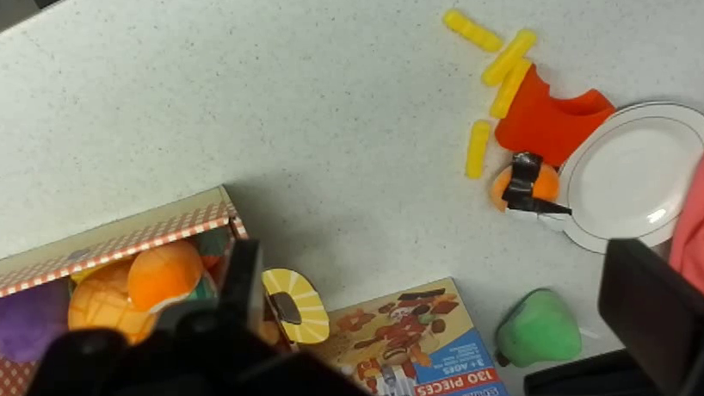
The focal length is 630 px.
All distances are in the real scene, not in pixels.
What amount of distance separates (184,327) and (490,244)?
0.530m

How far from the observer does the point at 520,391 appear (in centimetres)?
70.6

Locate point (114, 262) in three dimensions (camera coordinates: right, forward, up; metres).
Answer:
(-0.200, 0.518, -0.055)

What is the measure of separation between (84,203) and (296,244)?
7.56 inches

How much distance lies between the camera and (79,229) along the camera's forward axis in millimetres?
550

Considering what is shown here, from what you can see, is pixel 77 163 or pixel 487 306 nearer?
pixel 77 163

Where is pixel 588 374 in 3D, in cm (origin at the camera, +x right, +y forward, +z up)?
(23.5, 65.8, -17.6)

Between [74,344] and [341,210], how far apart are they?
18.63 inches

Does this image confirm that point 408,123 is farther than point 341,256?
No

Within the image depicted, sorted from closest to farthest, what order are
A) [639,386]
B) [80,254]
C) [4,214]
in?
[80,254] → [4,214] → [639,386]

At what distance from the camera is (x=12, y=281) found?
0.463 m

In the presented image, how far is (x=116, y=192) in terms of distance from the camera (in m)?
0.536

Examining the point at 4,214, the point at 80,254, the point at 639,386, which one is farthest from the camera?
the point at 639,386

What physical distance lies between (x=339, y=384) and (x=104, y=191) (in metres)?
0.490

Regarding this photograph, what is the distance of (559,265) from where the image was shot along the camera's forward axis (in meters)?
0.642

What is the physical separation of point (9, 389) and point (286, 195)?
0.295 metres

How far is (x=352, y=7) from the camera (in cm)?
48.3

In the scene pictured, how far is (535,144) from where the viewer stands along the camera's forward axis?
0.548 m

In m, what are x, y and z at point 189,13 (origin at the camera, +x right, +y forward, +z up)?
(-0.123, 0.468, 0.140)

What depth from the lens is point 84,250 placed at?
487 mm

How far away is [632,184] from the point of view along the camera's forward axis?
59.2 centimetres

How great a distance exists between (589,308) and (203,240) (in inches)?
16.19
